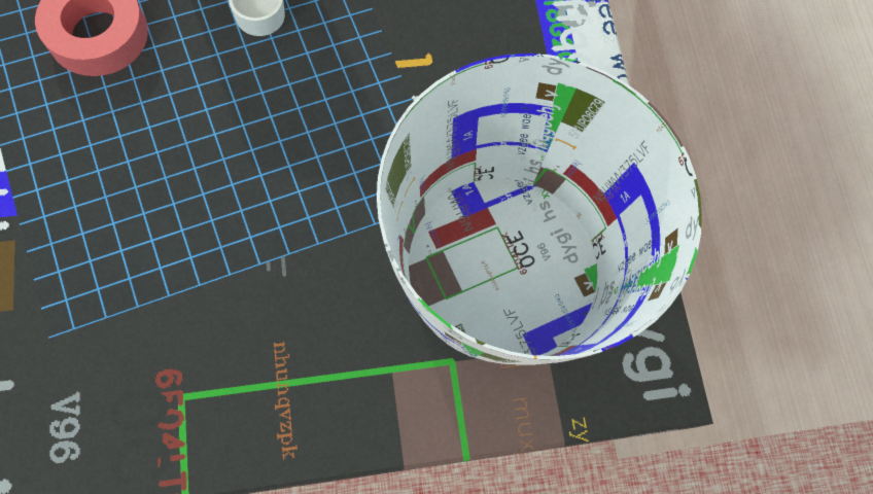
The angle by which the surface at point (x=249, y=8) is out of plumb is 90°.
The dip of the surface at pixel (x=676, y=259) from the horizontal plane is 84°.
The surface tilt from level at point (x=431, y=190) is 79°.
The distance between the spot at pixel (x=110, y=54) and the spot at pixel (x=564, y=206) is 0.291 metres.
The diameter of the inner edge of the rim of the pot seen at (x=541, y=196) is 0.146 metres.
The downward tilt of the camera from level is 71°.
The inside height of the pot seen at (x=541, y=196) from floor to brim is 0.110 metres.
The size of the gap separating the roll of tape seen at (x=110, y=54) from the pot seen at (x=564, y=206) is 0.202 metres.
